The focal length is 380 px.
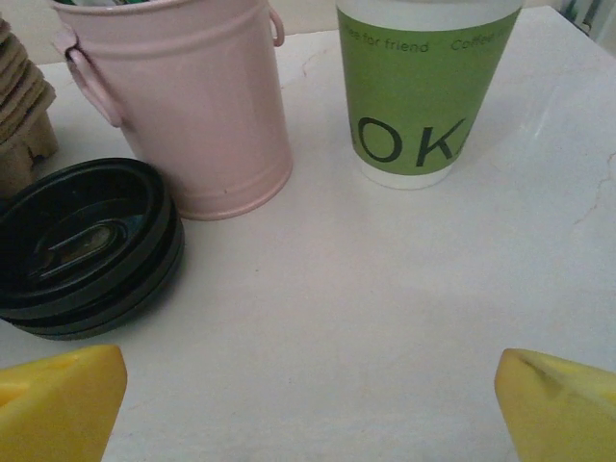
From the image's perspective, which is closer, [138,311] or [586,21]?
[138,311]

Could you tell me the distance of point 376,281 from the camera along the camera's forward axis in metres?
0.184

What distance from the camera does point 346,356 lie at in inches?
6.36

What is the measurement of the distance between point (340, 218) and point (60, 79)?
0.321m

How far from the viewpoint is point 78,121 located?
0.302 metres

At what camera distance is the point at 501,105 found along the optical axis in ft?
0.879

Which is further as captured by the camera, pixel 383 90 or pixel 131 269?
pixel 383 90

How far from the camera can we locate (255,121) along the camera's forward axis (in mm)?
189

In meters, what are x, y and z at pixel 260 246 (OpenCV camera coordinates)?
(-0.025, 0.009, 0.204)

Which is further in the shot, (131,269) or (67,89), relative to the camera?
(67,89)

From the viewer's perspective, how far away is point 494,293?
0.174 meters

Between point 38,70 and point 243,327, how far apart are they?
0.218m

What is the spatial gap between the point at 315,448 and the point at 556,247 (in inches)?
5.87

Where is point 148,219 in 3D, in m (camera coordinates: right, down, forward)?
(-0.068, -0.005, 0.162)

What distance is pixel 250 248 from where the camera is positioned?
20.4 centimetres

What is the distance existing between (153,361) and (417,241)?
0.458ft

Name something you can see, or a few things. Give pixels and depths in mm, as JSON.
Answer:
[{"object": "cup", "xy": [423, 106], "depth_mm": 173}]

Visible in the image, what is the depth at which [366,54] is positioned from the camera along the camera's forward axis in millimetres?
165
